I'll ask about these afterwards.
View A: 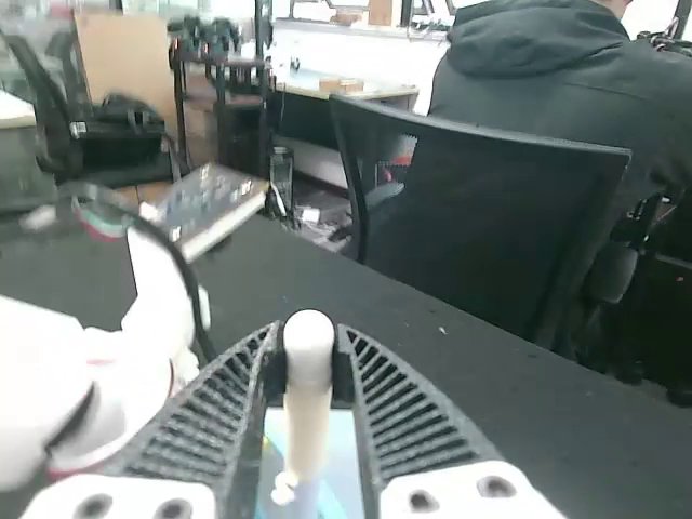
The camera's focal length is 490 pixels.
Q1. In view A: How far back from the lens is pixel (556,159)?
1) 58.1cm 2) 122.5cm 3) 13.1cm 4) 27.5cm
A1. 1

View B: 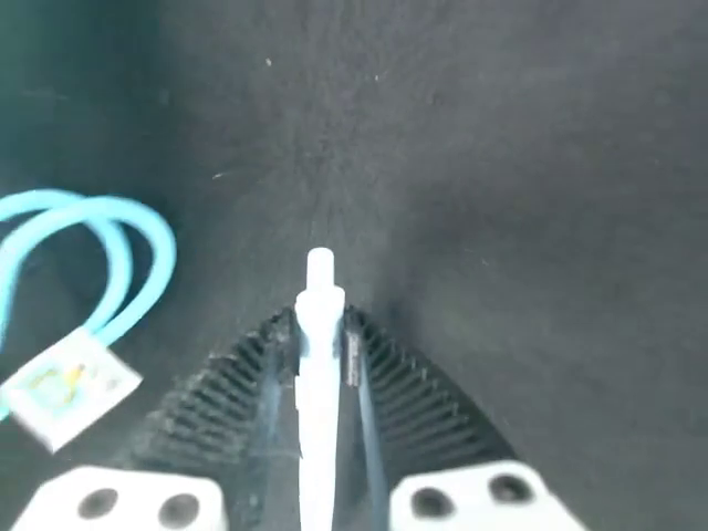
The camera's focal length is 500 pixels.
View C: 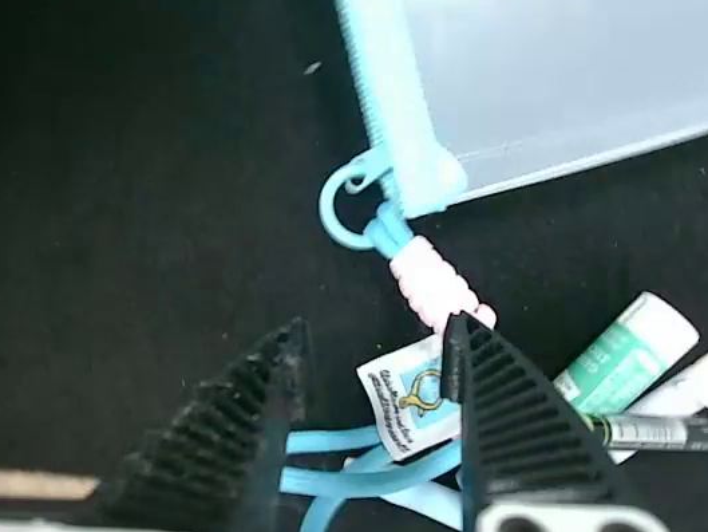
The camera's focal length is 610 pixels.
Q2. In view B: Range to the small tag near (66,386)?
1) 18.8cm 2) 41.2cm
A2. 1

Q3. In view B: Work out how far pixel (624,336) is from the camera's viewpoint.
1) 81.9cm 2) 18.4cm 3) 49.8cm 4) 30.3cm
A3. 2

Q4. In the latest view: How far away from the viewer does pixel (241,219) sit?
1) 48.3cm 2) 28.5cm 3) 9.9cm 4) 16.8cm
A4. 4

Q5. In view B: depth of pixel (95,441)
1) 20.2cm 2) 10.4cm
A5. 1

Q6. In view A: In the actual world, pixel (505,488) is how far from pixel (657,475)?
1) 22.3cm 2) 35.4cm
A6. 2

